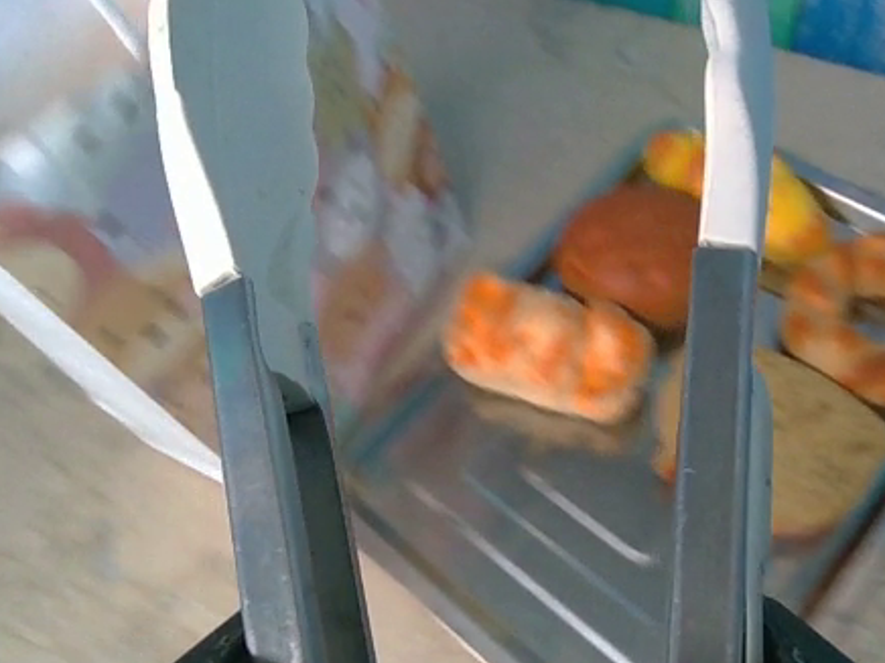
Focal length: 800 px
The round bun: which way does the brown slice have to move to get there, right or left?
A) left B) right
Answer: A)
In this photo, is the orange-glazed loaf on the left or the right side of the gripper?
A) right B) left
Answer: A)
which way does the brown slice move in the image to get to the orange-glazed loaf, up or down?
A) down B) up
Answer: B)
